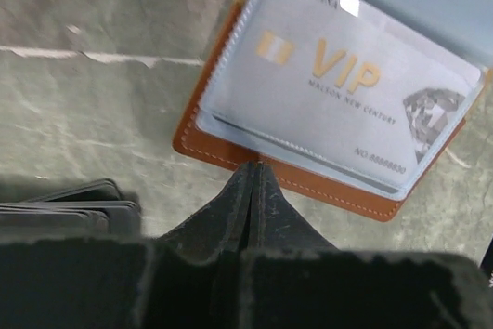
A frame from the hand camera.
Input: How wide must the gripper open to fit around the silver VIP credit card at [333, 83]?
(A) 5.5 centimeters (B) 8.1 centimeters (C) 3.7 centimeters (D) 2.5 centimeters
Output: A
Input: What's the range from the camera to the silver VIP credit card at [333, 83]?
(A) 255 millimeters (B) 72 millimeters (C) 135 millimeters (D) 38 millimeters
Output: C
